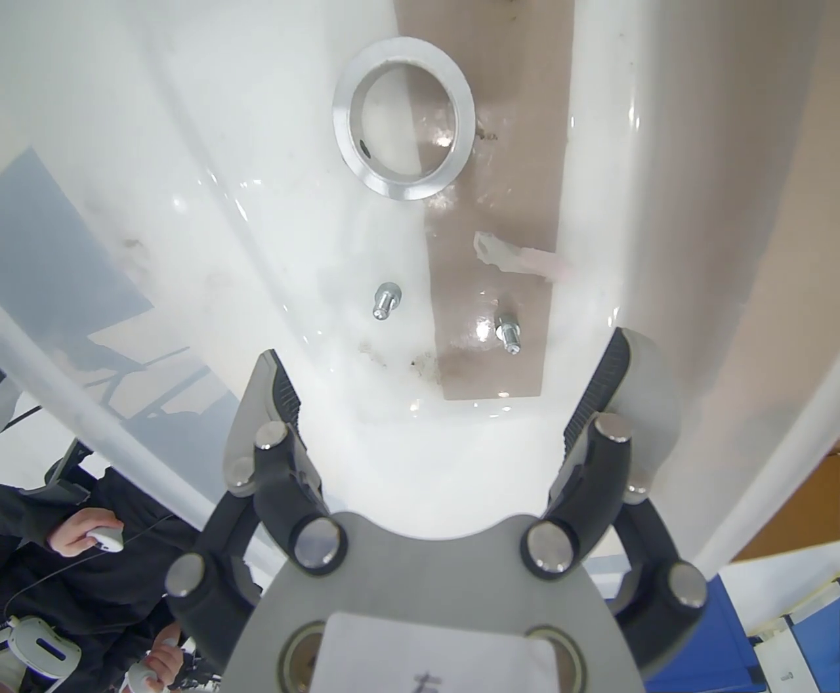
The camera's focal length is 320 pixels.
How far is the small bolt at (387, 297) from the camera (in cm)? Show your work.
Actual size ≈ 1.9 cm
Endpoints: (385, 319), (389, 282)
Size in the image = √((389 − 385)² + (319 − 282)²) = 37 px
Distance = focal length × actual size ÷ size in the image = 320 × 1.9 ÷ 37 = 16.4 cm
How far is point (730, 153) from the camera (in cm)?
9.0
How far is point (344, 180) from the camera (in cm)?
13.2
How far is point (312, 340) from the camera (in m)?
0.18
